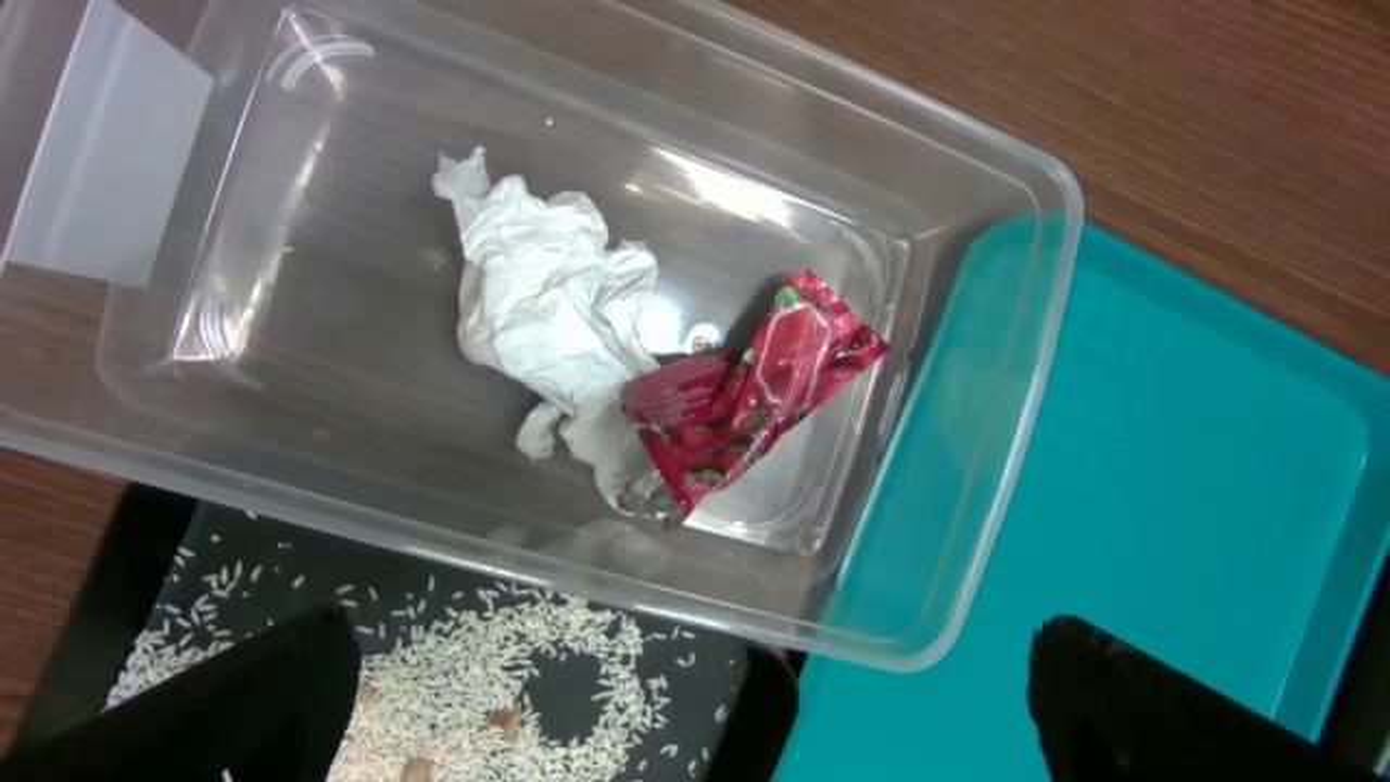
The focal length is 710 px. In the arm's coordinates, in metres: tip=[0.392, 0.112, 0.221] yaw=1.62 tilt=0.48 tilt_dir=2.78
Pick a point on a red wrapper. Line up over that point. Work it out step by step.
Red wrapper: pixel (717, 405)
Spot straight below the gripper: (595, 465)
Gap right in the picture ≈ 0.048 m
Gap up in the picture ≈ 0.026 m
Picture right, in the arm's axes = (cos(yaw), sin(yaw)) = (cos(1.62), sin(1.62)) = (-0.049, 0.999)
Picture up, in the arm's axes = (-sin(yaw), cos(yaw)) = (-0.999, -0.049)
Move = gap right · picture right + gap up · picture up = 0.048 · (-0.049, 0.999) + 0.026 · (-0.999, -0.049) = (-0.028, 0.047) m
New position = tip + move = (0.392, 0.112) + (-0.028, 0.047) = (0.364, 0.159) m
Distance to move = √((-0.028)² + 0.047²) = 0.055 m
Lined up before moving (within 0.02 m)? 0.055 ≥ 0.02, so no
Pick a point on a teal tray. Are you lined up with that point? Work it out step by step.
Teal tray: pixel (1195, 533)
Spot straight below the gripper: (595, 465)
Gap right in the picture ≈ 0.330 m
Gap up in the picture ≈ -0.044 m
Picture right, in the arm's axes = (cos(yaw), sin(yaw)) = (cos(1.62), sin(1.62)) = (-0.049, 0.999)
Picture up, in the arm's axes = (-sin(yaw), cos(yaw)) = (-0.999, -0.049)
Move = gap right · picture right + gap up · picture up = 0.330 · (-0.049, 0.999) + (-0.044) · (-0.999, -0.049) = (0.028, 0.332) m
New position = tip + move = (0.392, 0.112) + (0.028, 0.332) = (0.420, 0.444) m
Distance to move = √(0.028² + 0.332²) = 0.333 m
Lined up (within 0.02 m)? 0.333 ≥ 0.02, so no
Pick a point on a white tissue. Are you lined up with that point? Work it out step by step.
White tissue: pixel (552, 289)
Spot straight below the gripper: (595, 465)
Gap right in the picture ≈ -0.018 m
Gap up in the picture ≈ 0.068 m
Picture right, in the arm's axes = (cos(yaw), sin(yaw)) = (cos(1.62), sin(1.62)) = (-0.049, 0.999)
Picture up, in the arm's axes = (-sin(yaw), cos(yaw)) = (-0.999, -0.049)
Move = gap right · picture right + gap up · picture up = -0.018 · (-0.049, 0.999) + 0.068 · (-0.999, -0.049) = (-0.067, -0.021) m
New position = tip + move = (0.392, 0.112) + (-0.067, -0.021) = (0.325, 0.091) m
Distance to move = √((-0.067)² + (-0.021)²) = 0.070 m
Lined up (within 0.02 m)? 0.070 ≥ 0.02, so no
